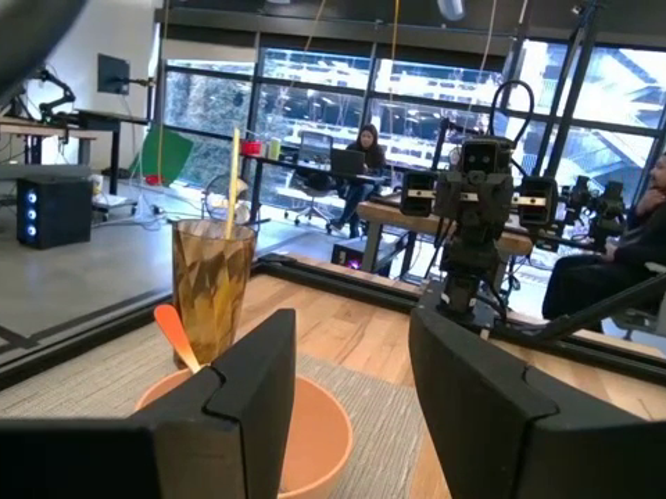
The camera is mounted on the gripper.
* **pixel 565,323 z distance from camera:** 70.3 centimeters.
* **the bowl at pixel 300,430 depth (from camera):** 34.1 centimeters.
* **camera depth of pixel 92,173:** 346.6 centimeters.
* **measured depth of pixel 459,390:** 8.0 centimeters.
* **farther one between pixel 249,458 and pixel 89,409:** Pixel 89,409.
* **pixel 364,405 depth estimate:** 47.3 centimeters.
